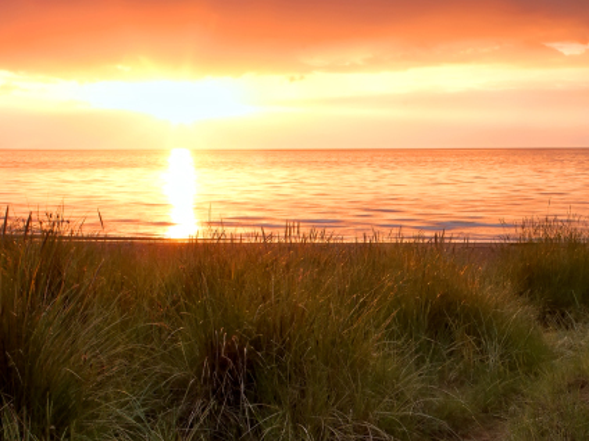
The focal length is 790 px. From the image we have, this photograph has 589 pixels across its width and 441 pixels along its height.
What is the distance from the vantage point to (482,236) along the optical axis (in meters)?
16.2

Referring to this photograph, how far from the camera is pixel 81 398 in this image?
12.7 feet

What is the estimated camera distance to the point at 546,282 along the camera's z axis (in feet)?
25.9

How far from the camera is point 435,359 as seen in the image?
5396 mm

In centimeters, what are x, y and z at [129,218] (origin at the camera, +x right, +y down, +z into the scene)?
(-430, -1, 2224)

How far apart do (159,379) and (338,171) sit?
56.2 m

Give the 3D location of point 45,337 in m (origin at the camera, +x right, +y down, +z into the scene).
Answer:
(-1.13, 0.55, 3.87)

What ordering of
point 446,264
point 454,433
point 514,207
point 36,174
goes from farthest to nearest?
point 36,174
point 514,207
point 446,264
point 454,433

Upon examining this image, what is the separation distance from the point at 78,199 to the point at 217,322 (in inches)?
1045

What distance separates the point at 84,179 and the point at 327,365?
44789 mm

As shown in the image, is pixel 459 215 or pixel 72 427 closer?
pixel 72 427

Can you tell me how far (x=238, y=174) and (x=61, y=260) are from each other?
52.7 meters

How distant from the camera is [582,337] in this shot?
5993 millimetres

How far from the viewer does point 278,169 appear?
66.0 metres

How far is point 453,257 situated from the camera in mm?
7210

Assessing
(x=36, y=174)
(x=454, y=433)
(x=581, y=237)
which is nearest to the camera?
(x=454, y=433)

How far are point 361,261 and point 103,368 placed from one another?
2631 mm

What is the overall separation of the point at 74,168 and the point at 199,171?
13.2 metres

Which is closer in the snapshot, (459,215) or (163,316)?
(163,316)

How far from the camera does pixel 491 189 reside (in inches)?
1328

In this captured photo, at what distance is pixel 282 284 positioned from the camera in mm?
4728

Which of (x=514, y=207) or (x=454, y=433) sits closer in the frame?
(x=454, y=433)

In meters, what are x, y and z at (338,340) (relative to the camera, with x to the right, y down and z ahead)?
(0.25, 0.69, 4.49)
